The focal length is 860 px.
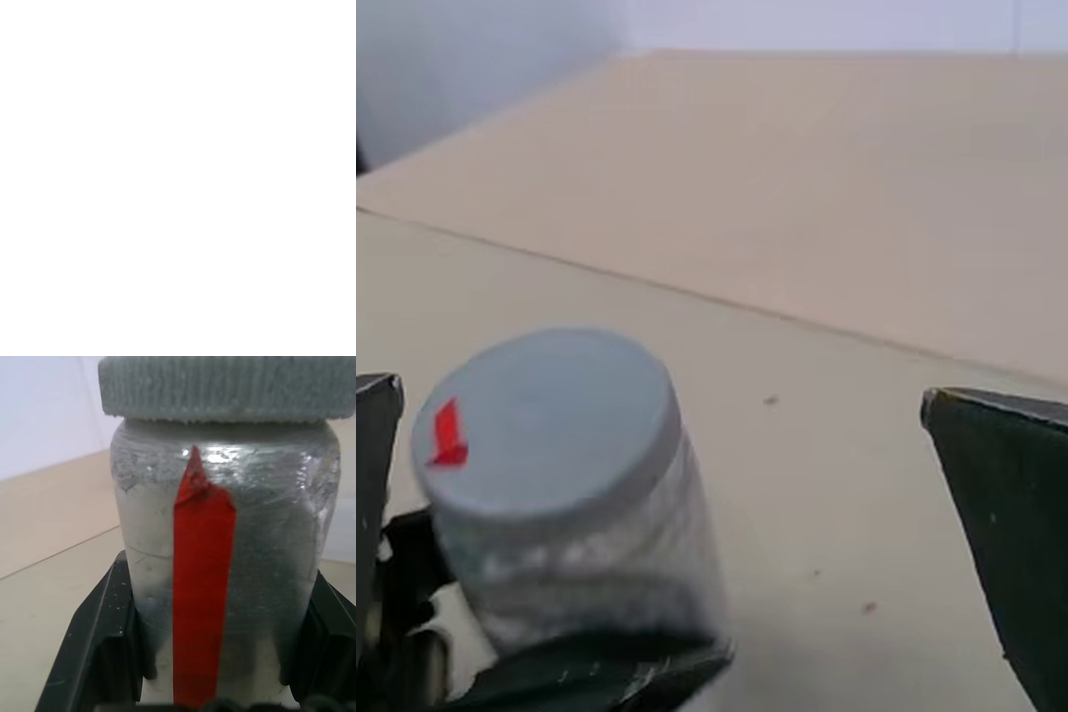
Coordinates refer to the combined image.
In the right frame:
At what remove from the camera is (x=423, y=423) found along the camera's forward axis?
176 mm

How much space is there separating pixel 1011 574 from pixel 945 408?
20 millimetres

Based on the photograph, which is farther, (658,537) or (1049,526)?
(658,537)

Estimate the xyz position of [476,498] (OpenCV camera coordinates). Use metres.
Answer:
(-0.044, 0.027, 0.158)

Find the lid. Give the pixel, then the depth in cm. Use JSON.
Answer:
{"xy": [549, 417], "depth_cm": 17.4}

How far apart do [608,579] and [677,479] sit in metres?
0.024

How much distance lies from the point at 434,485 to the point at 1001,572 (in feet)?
0.357

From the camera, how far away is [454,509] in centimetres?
15.9

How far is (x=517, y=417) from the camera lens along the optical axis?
175 mm

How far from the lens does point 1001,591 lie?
0.306 ft

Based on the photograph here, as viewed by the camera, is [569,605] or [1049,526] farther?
[569,605]

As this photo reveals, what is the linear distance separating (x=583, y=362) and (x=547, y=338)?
0.043 feet

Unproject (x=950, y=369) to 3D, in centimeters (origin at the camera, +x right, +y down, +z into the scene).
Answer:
(9.3, 0.5, 35.5)

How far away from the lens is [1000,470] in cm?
9.2

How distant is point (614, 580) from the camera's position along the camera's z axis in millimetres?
167

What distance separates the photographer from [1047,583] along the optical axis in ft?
0.279

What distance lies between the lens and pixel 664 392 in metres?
0.176
